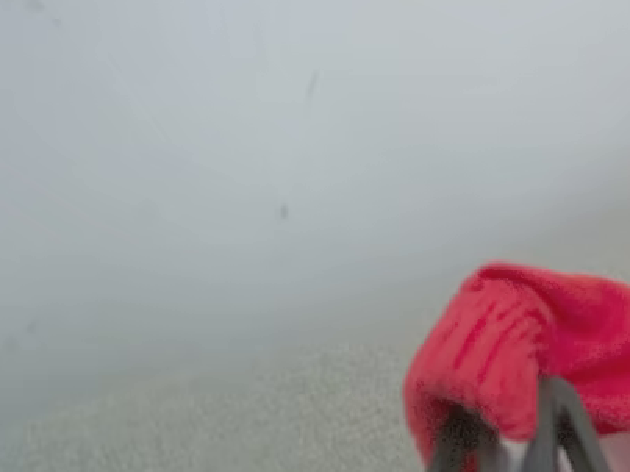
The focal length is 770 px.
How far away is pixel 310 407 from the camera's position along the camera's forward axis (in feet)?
0.947

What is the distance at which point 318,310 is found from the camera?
61.5cm

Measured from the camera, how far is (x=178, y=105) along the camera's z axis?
477mm

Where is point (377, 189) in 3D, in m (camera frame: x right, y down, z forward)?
(0.046, -0.032, 0.574)

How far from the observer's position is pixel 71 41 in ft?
1.424

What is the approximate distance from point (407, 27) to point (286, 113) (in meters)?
0.095

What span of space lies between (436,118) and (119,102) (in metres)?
0.214

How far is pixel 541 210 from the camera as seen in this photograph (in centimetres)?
65.7

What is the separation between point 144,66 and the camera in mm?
457

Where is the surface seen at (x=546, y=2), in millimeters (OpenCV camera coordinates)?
(162, -166, 534)

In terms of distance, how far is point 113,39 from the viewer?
0.442 metres

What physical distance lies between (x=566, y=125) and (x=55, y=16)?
1.239 feet

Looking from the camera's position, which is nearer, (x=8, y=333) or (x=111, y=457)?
(x=111, y=457)

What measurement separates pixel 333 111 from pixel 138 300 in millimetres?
178

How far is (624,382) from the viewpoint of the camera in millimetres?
118

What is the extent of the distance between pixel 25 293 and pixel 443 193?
29.3 cm

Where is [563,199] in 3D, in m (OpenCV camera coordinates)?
(0.218, -0.032, 0.659)

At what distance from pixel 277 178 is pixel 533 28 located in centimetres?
21.2

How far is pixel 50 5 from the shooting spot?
0.421 meters
